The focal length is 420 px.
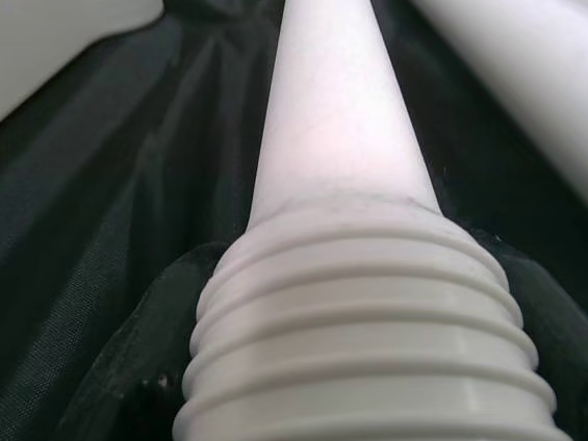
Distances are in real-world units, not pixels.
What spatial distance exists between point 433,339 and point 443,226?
17 mm

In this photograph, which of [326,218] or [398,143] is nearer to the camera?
[326,218]

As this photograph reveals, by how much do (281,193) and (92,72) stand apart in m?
0.156

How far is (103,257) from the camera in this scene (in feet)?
0.386

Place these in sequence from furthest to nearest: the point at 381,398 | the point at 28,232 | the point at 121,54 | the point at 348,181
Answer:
the point at 121,54
the point at 28,232
the point at 348,181
the point at 381,398

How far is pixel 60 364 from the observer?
9.9 centimetres

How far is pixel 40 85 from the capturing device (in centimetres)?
17.5

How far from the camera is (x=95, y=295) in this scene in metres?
0.110

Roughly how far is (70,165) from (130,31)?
106mm

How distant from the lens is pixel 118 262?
11.7 cm

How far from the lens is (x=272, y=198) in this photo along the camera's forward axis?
7.9 cm

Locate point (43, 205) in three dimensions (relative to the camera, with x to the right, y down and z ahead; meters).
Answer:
(-0.079, -0.005, 0.132)

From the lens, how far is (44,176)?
0.141m

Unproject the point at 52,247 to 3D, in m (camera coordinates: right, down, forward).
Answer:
(-0.069, 0.008, 0.121)

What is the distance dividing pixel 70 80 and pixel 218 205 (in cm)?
10.7

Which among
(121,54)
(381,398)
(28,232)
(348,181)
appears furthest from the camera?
(121,54)

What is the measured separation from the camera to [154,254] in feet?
0.393

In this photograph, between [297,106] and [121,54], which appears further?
[121,54]

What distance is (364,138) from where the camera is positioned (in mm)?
83

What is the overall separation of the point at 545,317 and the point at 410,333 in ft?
0.080

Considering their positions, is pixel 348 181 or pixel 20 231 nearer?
pixel 348 181

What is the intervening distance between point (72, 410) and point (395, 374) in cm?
4.4

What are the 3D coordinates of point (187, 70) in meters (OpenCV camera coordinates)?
(-0.050, -0.071, 0.196)
